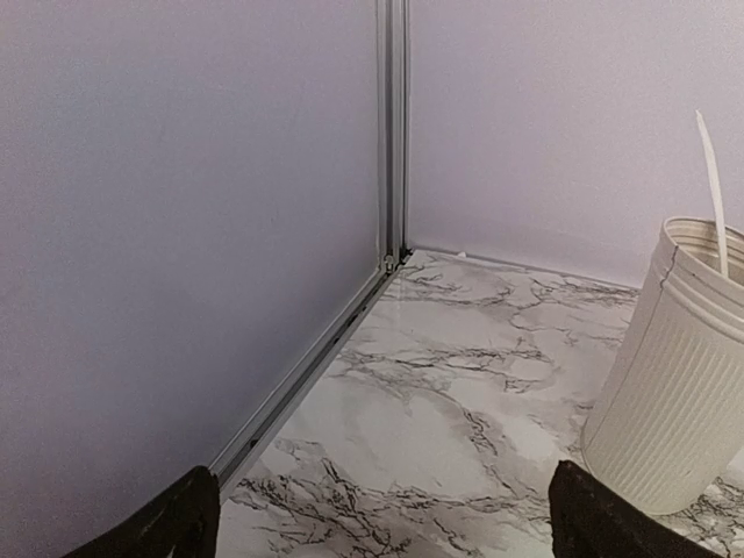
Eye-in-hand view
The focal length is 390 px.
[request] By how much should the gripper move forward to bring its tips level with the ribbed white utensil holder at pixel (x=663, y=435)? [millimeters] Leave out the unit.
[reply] 49
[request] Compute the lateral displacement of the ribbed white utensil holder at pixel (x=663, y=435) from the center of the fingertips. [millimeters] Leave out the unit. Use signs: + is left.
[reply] -147
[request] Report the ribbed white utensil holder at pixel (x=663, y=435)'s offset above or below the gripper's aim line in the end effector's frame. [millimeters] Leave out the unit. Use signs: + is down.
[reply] 49
